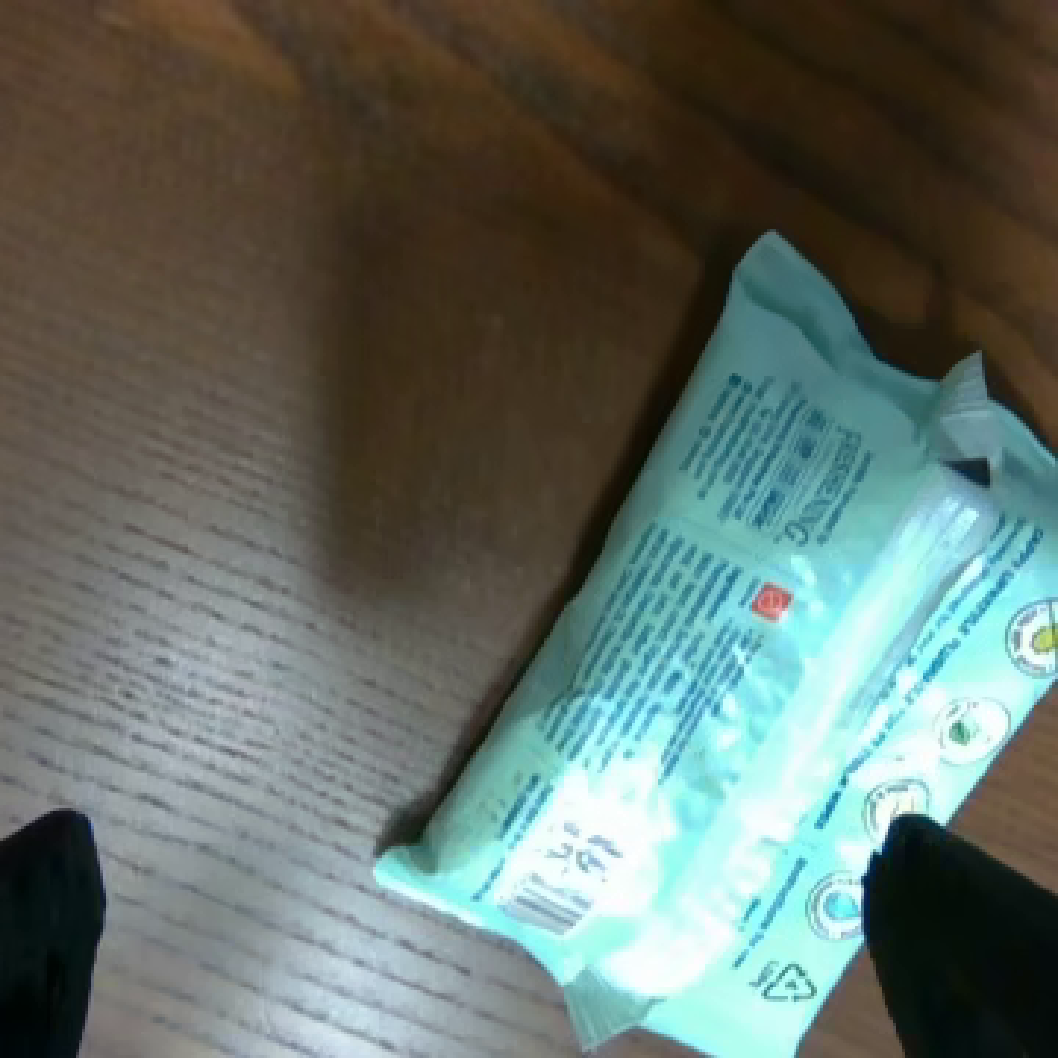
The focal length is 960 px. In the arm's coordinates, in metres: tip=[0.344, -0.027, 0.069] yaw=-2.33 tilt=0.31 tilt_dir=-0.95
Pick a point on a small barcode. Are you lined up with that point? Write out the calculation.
Small barcode: pixel (545, 906)
Where the gripper would land: (446, 648)
Offset right in the image ≈ 0.017 m
Offset up in the image ≈ -0.041 m
Image right, in the arm's axes = (cos(yaw), sin(yaw)) = (cos(-2.33), sin(-2.33)) = (-0.688, -0.725)
Image up, in the arm's axes = (-sin(yaw), cos(yaw)) = (0.725, -0.688)
Move = offset right × image right + offset up × image up = 0.017 × (-0.688, -0.725) + (-0.041) × (0.725, -0.688) = (-0.041, 0.016) m
New position = tip + move = (0.344, -0.027) + (-0.041, 0.016) = (0.303, -0.011) m
Length of the move = √((-0.041)² + 0.016²) = 0.044 m
Lined up (within 0.02 m)? 0.044 ≥ 0.02, so no
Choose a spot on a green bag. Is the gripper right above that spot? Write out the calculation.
Green bag: pixel (859, 577)
Where the gripper would land: (446, 648)
Offset right in the image ≈ 0.063 m
Offset up in the image ≈ 0.019 m
Image right, in the arm's axes = (cos(yaw), sin(yaw)) = (cos(-2.33), sin(-2.33)) = (-0.688, -0.725)
Image up, in the arm's axes = (-sin(yaw), cos(yaw)) = (0.725, -0.688)
Move = offset right × image right + offset up × image up = 0.063 × (-0.688, -0.725) + 0.019 × (0.725, -0.688) = (-0.030, -0.059) m
New position = tip + move = (0.344, -0.027) + (-0.030, -0.059) = (0.314, -0.086) m
Length of the move = √((-0.030)² + (-0.059)²) = 0.066 m
Lined up (within 0.02 m)? 0.066 ≥ 0.02, so no
